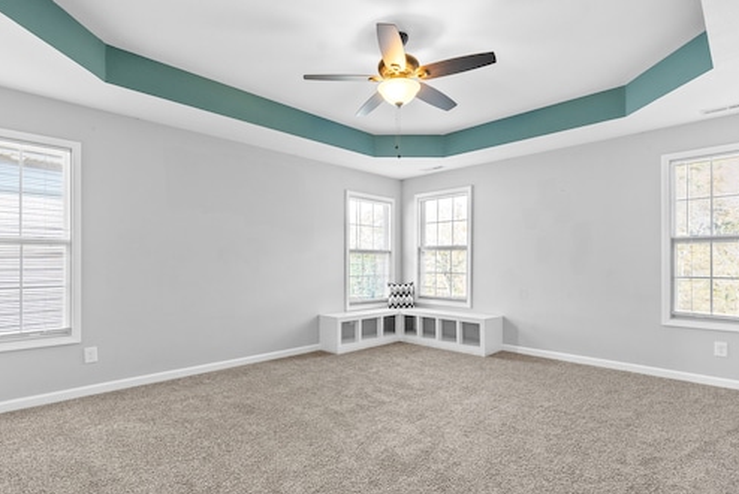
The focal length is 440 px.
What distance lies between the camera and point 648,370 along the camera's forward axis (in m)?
4.20

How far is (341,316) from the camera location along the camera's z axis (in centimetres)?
528

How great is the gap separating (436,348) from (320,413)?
2613 mm

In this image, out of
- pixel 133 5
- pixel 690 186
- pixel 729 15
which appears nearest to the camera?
pixel 729 15

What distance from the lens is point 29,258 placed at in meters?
3.46

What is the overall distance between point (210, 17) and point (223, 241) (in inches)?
90.0

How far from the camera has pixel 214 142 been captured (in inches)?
180

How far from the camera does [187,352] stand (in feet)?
14.1

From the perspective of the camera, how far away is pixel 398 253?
21.4 feet

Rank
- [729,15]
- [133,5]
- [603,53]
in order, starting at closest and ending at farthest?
1. [729,15]
2. [133,5]
3. [603,53]

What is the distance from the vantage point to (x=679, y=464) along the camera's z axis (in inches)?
92.1

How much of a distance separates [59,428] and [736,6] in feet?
15.3

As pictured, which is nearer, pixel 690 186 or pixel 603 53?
pixel 603 53

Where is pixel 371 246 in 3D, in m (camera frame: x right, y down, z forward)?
(0.04, -0.01, 6.26)

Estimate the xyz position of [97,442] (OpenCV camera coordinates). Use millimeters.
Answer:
(-1667, 1203, 2703)

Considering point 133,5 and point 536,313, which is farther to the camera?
point 536,313

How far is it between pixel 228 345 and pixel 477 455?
118 inches

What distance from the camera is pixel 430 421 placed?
119 inches

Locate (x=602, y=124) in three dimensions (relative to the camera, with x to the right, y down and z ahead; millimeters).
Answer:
(2195, -1145, 4132)

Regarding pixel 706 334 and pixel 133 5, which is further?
pixel 706 334

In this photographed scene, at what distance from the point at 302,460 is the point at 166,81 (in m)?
3.03

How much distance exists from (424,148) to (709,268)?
319 centimetres

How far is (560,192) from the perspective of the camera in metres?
4.95
